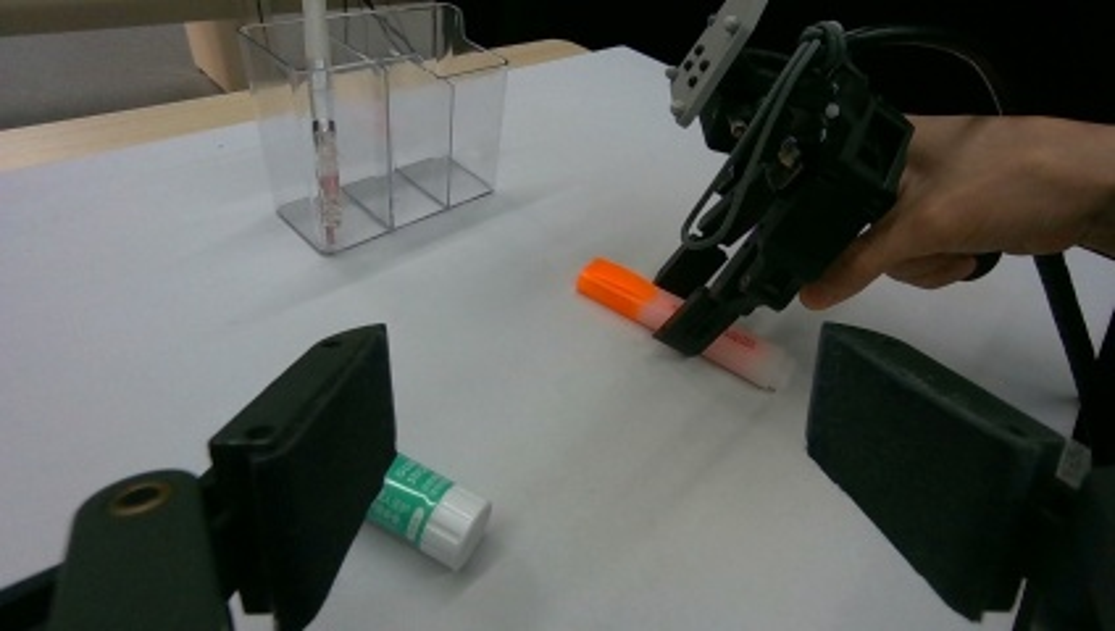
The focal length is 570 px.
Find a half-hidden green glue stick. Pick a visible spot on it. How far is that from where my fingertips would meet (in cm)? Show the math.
Where the fingertips would meet: at (605, 353), depth: about 11.4 cm
Half-hidden green glue stick: at (424, 508), depth: about 19.2 cm
Forward = object depth - fingertip depth = 19.2 - 11.4 = 7.8 cm
Right of the fingertips: about -5.4 cm
Down from the fingertips: about 5.7 cm
Straight-line distance = sqrt(forward^2 + right^2 + down^2) = sqrt(7.8^2 + (-5.4)^2 + 5.7^2) = 11.1 cm
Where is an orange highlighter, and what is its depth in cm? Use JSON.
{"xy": [608, 282], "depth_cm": 31.2}
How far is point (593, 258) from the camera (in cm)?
34.6
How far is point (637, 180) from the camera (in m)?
0.429
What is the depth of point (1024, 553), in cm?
6.5
